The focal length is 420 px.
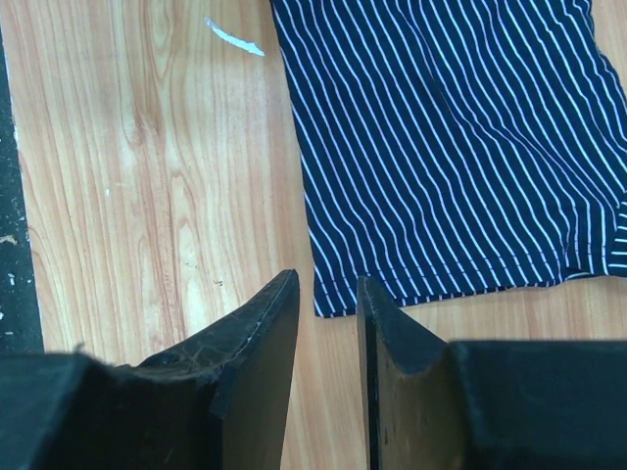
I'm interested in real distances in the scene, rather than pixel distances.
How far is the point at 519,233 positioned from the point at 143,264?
197 mm

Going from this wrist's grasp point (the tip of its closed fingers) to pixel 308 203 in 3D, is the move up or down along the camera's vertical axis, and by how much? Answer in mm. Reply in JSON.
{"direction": "up", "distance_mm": 34}

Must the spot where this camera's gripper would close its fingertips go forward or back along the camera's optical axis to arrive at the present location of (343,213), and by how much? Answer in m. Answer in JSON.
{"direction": "forward", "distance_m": 0.069}

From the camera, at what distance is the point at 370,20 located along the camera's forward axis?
8.55 inches

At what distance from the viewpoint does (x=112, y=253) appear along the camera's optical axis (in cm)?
21.7

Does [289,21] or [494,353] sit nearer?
[494,353]

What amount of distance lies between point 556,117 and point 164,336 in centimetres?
23.8

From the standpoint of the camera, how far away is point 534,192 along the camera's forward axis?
216mm

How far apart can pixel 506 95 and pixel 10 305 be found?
11.40 inches

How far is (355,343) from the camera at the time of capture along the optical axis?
0.728ft

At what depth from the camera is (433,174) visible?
0.218 meters

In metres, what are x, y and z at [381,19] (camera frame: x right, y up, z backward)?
(0.036, 0.114, -0.217)

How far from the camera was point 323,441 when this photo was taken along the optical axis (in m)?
0.222

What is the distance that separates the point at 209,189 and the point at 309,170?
0.052m

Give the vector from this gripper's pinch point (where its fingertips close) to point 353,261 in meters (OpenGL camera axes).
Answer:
(0.016, 0.003, -0.069)

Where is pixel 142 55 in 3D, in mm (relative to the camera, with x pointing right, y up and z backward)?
(-86, 91, -216)

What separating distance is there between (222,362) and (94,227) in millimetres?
171

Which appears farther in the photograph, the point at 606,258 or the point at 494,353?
the point at 606,258

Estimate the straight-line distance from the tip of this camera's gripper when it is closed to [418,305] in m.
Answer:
0.093

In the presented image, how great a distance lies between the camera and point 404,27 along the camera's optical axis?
21.7cm

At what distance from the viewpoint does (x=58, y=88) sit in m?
0.215

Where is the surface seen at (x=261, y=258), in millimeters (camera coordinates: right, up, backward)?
(-26, -12, -220)

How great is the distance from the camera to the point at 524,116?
0.718 feet

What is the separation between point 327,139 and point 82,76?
12.5 cm

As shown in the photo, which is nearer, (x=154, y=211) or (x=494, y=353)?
(x=494, y=353)
